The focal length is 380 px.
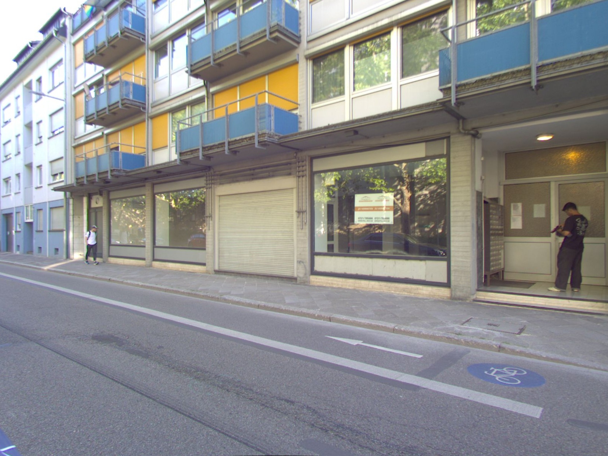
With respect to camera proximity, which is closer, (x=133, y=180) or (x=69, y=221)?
(x=133, y=180)

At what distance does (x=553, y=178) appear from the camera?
8998 mm

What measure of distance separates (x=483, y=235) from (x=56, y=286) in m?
11.7

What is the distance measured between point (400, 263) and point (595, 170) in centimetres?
452

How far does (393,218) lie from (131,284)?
801cm

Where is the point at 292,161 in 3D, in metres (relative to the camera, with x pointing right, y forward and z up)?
(-0.31, 10.31, 1.76)

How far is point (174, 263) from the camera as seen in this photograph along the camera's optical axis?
14102 millimetres

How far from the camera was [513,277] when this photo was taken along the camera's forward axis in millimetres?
9510

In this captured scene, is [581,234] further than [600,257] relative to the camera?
No

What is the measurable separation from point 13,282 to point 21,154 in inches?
732

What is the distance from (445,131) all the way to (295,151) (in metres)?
3.91

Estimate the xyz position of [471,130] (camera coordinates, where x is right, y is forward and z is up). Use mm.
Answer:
(3251, 7669, 1853)

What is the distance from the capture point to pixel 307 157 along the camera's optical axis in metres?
10.2

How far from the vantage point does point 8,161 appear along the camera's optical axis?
92.0 ft

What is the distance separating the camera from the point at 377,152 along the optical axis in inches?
354

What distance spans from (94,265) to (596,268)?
1795cm

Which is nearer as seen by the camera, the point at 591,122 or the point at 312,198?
the point at 591,122

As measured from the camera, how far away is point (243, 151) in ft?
33.6

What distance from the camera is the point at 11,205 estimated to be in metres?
27.3

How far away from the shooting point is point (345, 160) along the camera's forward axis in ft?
31.3

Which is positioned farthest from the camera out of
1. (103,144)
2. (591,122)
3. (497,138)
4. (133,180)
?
(103,144)

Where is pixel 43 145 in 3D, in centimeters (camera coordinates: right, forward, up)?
(-1657, 2296, 508)

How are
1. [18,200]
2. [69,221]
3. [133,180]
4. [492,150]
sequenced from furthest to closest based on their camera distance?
[18,200] → [69,221] → [133,180] → [492,150]
